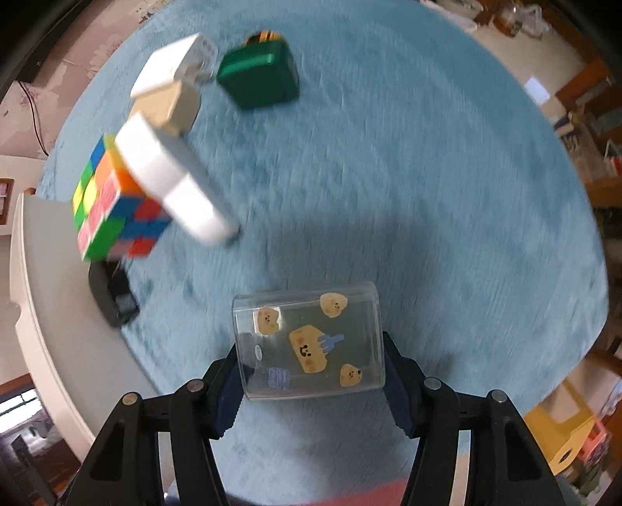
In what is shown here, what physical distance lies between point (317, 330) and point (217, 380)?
0.044 meters

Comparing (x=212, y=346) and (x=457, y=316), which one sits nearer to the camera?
(x=457, y=316)

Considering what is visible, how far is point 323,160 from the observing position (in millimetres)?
116

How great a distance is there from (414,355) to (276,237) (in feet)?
0.324

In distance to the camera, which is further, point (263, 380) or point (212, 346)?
point (212, 346)

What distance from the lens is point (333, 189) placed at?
0.385ft

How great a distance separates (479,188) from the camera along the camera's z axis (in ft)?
0.335

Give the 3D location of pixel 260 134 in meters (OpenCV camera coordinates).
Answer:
(-0.032, -0.082, 0.121)

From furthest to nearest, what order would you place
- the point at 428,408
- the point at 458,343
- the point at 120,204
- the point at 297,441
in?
1. the point at 297,441
2. the point at 458,343
3. the point at 120,204
4. the point at 428,408

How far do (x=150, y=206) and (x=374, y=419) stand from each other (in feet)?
0.608

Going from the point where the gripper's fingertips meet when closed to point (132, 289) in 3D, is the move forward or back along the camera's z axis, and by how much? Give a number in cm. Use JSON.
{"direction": "forward", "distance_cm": 2.2}

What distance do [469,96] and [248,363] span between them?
7.58 inches

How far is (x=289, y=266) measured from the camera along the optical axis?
4.95 inches

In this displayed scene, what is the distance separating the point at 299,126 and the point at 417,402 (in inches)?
5.57

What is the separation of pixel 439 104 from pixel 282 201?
0.363 ft

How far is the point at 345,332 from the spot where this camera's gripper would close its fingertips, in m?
0.039

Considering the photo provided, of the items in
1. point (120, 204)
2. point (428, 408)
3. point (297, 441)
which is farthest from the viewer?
point (297, 441)

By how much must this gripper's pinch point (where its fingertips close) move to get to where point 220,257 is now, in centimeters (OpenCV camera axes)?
(-5.6, -4.6, 0.3)

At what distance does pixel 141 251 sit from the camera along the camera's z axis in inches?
5.34

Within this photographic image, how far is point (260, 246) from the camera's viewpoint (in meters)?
0.127

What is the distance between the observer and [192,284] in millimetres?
138

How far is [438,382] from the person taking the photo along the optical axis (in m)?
0.073

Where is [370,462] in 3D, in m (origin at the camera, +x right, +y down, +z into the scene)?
(0.040, 0.135, 0.131)

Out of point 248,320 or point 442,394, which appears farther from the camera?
point 248,320

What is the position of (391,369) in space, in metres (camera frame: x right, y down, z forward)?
(0.030, 0.037, 0.087)

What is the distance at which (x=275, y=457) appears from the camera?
5.66 inches

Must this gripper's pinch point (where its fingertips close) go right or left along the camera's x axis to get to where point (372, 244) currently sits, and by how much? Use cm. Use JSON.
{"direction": "right", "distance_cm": 2.7}
